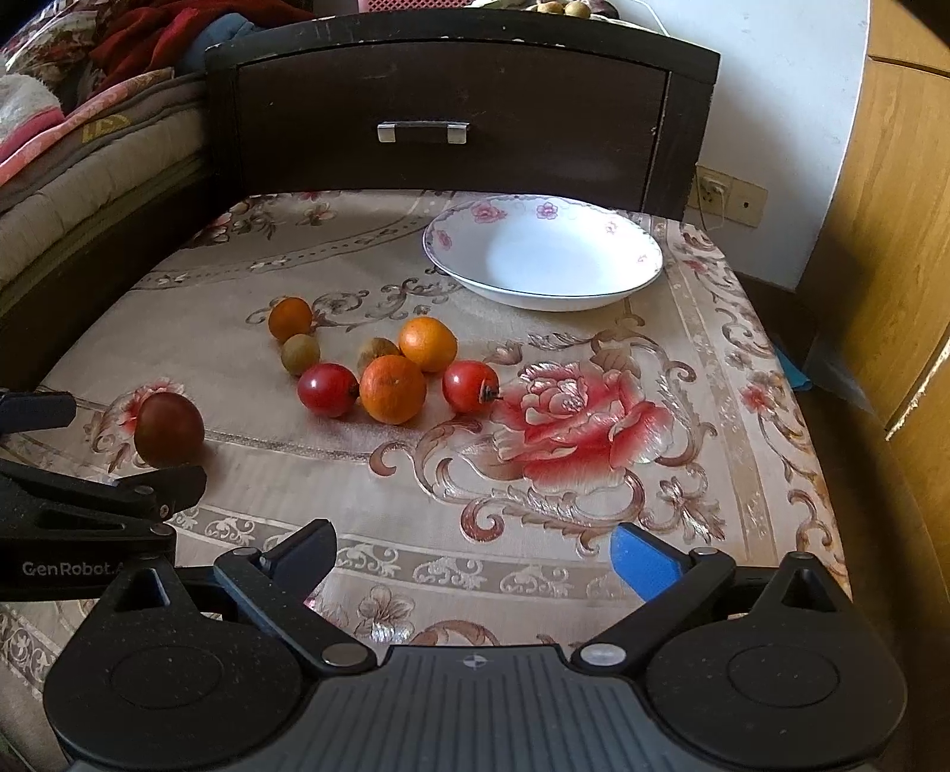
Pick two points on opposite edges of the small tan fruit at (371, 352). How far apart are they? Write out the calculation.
True size ≈ 2.3 cm
Edges: (357, 361), (392, 342)
Apparent size = √((392 - 357)² + (361 - 342)²) = 40 px
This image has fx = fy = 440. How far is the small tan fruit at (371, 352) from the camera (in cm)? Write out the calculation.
Distance from the camera = focal length × true size / apparent size = 440 × 2.3 / 40 = 25.3 cm
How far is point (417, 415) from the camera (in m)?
0.237
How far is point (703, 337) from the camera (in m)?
0.287
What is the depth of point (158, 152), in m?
0.327
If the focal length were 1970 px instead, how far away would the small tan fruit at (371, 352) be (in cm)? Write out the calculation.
Distance from the camera = focal length × true size / apparent size = 1970 × 2.3 / 40 = 113.3 cm
